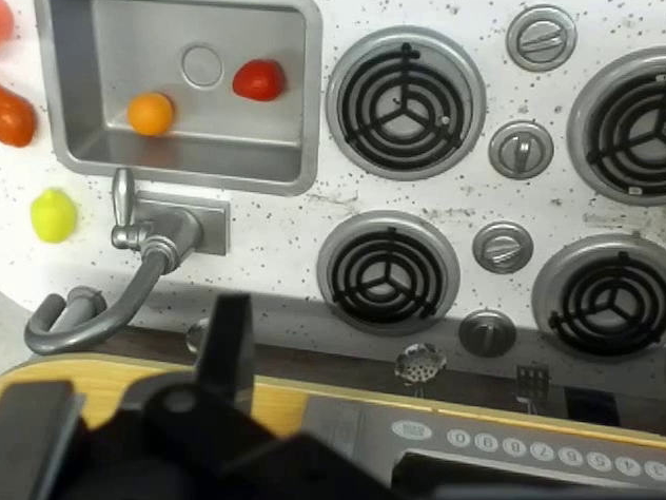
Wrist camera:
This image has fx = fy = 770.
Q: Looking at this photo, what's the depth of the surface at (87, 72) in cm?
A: 71.6
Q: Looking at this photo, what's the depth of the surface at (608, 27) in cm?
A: 59.1
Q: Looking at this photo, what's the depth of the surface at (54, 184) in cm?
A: 75.7
